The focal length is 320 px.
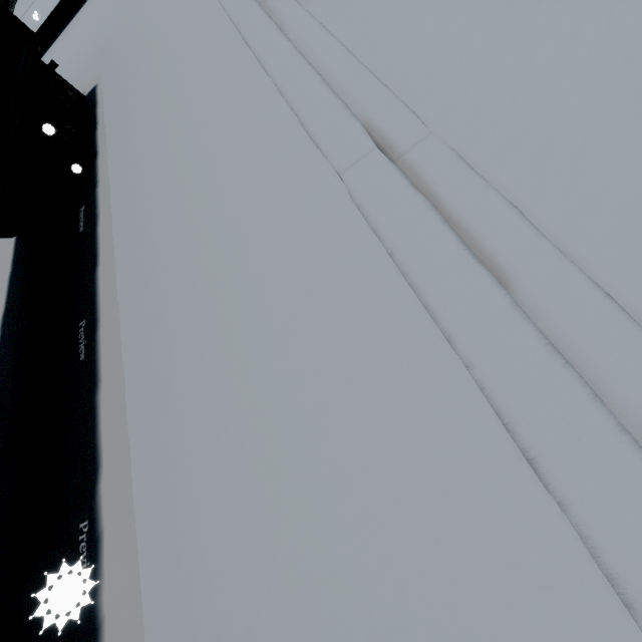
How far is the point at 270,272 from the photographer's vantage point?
8.06 feet

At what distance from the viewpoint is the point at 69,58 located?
379 inches

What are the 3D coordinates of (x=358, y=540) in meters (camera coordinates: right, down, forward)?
(0.19, 1.10, 1.60)

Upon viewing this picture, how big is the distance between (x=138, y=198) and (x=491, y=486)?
435 cm

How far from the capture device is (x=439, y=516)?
1.48 m

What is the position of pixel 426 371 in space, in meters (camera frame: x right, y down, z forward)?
(0.56, 0.27, 1.70)

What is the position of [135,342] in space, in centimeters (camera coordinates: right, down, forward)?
(-173, 20, 299)

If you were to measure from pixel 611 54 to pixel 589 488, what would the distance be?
8.44 ft

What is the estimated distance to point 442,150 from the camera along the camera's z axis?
2.28m

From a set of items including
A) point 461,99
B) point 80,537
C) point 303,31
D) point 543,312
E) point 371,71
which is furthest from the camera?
point 303,31

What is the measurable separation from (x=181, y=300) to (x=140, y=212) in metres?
1.58

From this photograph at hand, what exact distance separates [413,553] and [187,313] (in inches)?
91.4

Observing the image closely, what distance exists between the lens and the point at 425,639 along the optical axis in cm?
137

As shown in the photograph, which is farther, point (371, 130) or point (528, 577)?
point (371, 130)

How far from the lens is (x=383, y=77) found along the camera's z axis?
2.90 meters

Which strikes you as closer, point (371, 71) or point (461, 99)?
point (461, 99)

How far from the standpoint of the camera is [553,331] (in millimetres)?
1648

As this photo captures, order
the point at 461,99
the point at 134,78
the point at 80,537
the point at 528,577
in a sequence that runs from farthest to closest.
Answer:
the point at 134,78 → the point at 80,537 → the point at 461,99 → the point at 528,577

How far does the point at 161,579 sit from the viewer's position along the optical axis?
2.08 metres

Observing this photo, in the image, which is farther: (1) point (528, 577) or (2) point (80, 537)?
(2) point (80, 537)

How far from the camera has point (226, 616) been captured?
180cm

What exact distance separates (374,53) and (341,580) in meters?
4.10

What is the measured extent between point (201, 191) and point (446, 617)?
142 inches
